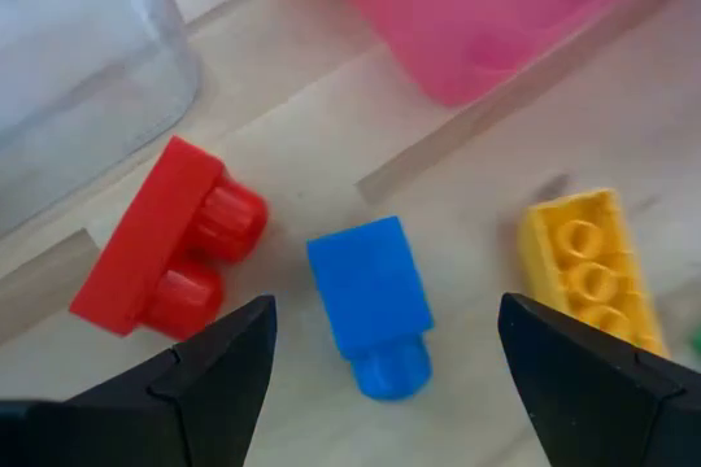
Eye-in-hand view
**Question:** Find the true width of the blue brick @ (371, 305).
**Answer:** approximately 3.2 centimetres

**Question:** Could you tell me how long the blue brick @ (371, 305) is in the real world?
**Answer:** approximately 5.8 centimetres

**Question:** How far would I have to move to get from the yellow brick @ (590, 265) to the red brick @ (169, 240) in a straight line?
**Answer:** approximately 14.3 centimetres

